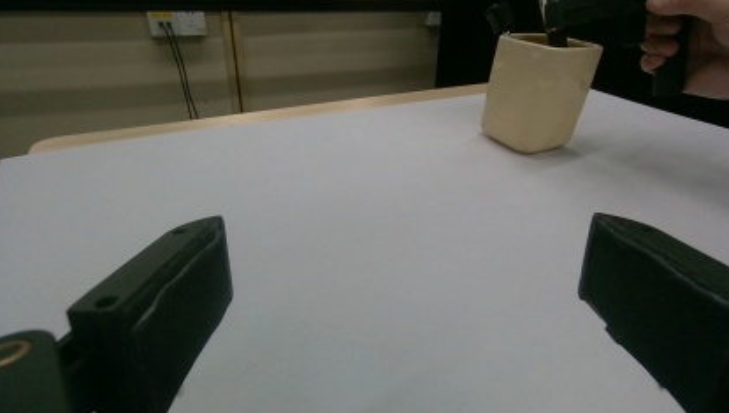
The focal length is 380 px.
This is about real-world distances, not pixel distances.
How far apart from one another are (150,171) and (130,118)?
3.892 feet

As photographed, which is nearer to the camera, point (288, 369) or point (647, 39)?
point (288, 369)

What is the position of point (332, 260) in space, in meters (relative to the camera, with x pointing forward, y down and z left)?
(0.251, 0.036, 0.021)

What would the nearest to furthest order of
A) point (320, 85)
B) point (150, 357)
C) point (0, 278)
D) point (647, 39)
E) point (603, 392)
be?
point (150, 357) → point (603, 392) → point (0, 278) → point (647, 39) → point (320, 85)

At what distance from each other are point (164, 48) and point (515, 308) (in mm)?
1404

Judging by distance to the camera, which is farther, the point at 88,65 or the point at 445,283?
the point at 88,65

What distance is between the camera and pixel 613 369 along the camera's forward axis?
0.192 m

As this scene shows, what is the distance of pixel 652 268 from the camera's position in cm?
7.3

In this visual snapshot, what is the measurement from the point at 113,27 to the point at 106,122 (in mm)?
307

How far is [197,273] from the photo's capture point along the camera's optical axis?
75 mm

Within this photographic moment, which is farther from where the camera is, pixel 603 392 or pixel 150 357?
pixel 603 392

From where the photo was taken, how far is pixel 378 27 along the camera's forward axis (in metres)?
1.600

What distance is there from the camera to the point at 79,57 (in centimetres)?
115.9

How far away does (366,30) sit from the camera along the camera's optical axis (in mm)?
1581

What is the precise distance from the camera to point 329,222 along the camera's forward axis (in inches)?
11.24

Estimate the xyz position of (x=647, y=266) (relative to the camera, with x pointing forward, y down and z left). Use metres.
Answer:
(0.074, 0.012, -0.056)

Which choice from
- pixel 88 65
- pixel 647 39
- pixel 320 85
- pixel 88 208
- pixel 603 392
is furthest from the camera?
pixel 320 85

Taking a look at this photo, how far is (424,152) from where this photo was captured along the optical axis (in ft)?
1.309

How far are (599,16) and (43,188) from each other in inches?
19.69

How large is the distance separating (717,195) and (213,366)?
0.445 metres

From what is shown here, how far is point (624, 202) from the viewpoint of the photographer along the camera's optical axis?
333mm

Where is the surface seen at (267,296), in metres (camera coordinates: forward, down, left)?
(0.222, 0.052, 0.056)

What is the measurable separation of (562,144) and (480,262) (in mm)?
239
